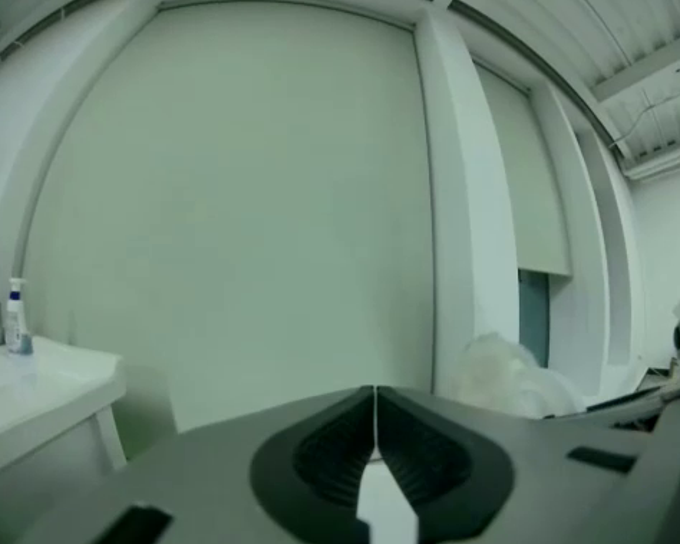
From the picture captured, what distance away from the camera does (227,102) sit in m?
0.572

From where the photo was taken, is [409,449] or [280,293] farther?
[280,293]

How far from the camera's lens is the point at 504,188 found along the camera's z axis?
519 mm

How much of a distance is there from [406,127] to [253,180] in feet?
1.824

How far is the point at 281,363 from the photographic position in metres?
0.549

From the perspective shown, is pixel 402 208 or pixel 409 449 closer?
pixel 409 449

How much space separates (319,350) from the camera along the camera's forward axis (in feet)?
1.867

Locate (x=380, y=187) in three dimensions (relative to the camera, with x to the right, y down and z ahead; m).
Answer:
(0.121, -0.265, 0.640)

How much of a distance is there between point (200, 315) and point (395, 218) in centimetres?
60.5

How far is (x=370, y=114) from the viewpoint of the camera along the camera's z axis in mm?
668

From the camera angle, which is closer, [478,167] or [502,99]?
[478,167]

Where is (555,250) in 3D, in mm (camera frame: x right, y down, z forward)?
(946, -108, 672)

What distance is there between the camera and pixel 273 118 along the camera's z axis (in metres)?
0.600

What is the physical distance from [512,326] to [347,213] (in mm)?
576

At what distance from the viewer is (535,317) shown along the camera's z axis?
842 millimetres

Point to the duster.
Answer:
[501,372]

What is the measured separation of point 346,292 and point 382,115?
0.636 meters

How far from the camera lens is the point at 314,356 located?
22.28 inches
